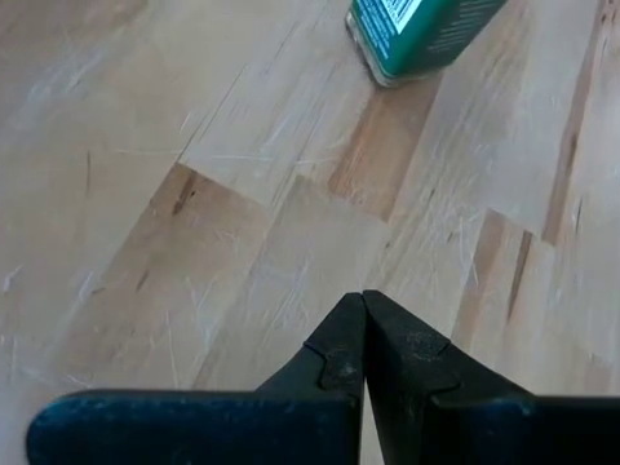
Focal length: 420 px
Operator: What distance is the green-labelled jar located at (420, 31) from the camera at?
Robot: Estimated at 16.5 centimetres.
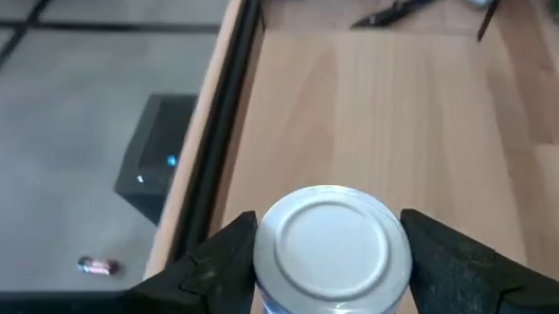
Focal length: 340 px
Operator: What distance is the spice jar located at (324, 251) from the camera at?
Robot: Estimated at 8.7 centimetres.
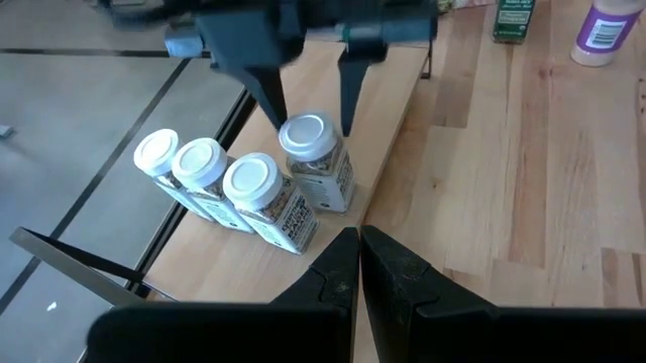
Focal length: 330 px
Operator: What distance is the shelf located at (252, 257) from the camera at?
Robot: Estimated at 32.9 centimetres.
